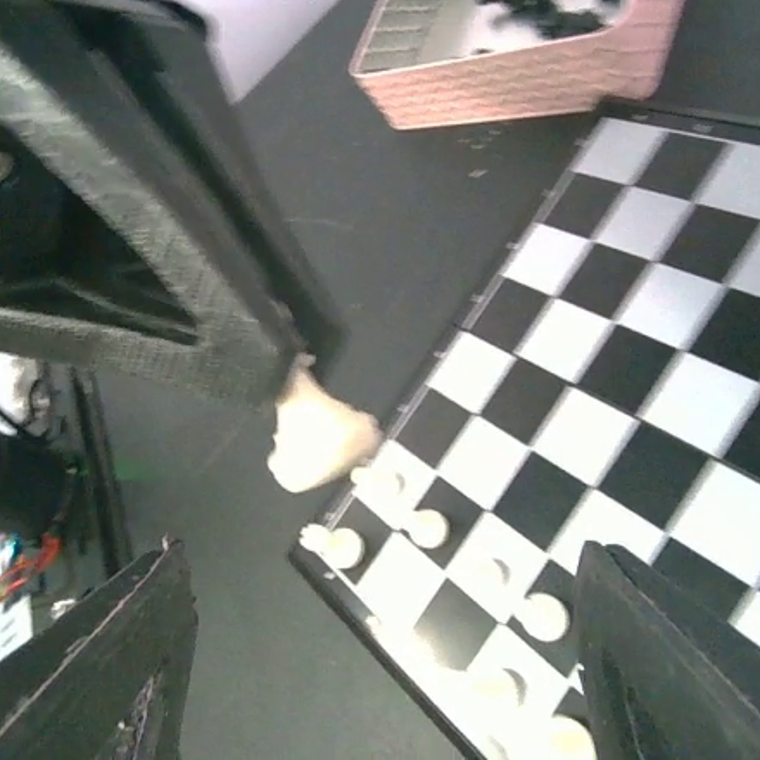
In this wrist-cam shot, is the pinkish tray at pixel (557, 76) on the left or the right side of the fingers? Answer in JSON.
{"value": "right"}
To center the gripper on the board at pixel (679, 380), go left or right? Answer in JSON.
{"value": "right"}
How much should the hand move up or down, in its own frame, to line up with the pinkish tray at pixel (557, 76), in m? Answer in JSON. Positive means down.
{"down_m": -0.046}
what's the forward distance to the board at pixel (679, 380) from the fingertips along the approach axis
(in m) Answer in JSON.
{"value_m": 0.159}
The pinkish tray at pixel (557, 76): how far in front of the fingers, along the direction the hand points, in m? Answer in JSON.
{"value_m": 0.305}
